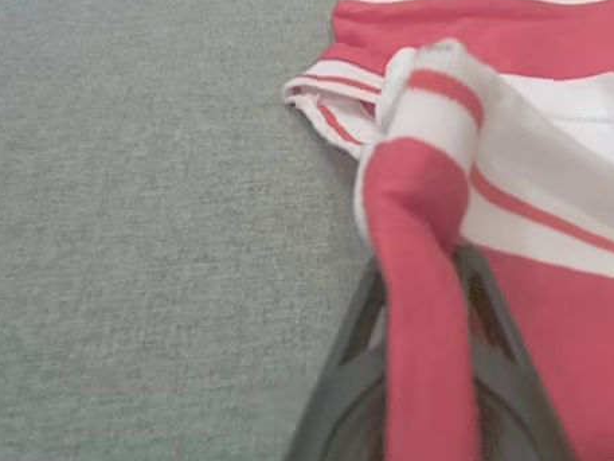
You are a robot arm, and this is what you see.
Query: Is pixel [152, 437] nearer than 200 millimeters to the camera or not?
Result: yep
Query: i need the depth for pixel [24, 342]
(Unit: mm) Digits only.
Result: 157
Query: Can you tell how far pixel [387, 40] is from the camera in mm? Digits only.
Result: 233
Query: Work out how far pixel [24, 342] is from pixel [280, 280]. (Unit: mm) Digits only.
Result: 57
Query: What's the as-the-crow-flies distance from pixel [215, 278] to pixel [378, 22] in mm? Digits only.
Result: 130
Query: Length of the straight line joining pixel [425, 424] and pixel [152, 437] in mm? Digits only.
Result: 79
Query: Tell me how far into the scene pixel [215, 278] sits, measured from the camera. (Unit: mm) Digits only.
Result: 165
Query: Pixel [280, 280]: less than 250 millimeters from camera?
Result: yep
